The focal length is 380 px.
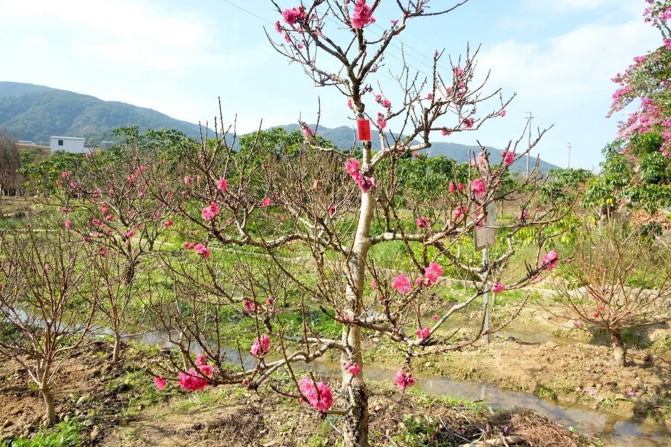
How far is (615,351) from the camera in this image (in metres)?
4.52

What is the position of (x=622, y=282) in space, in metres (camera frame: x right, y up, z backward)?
(3.25, -0.67, -4.21)

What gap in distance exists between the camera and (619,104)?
1270cm

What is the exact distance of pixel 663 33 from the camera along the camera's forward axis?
10.4 m

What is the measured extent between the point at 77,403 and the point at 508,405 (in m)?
4.29

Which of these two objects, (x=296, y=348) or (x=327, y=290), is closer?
(x=327, y=290)

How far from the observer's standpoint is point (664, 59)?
10.2m

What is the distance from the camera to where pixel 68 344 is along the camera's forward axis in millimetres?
4667

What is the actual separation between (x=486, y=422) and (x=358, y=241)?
1906 millimetres

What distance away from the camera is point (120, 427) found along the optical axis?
331cm

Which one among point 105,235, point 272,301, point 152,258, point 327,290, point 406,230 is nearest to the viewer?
point 327,290

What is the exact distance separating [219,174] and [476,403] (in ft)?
10.7

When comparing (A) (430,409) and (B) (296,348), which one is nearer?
(A) (430,409)

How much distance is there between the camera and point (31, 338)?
3276mm

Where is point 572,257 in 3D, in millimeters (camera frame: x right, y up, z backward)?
(3482, -498, -5470)

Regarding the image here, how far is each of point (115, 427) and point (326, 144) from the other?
22.9ft

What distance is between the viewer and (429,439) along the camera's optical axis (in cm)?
301

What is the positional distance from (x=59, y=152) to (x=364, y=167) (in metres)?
41.3

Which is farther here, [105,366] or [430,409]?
[105,366]

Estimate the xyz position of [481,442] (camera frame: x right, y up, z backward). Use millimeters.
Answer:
(1120, -1681, -2890)

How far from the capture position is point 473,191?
204 centimetres

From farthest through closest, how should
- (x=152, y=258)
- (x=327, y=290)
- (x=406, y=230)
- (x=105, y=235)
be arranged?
1. (x=406, y=230)
2. (x=152, y=258)
3. (x=105, y=235)
4. (x=327, y=290)

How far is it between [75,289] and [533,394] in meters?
5.08
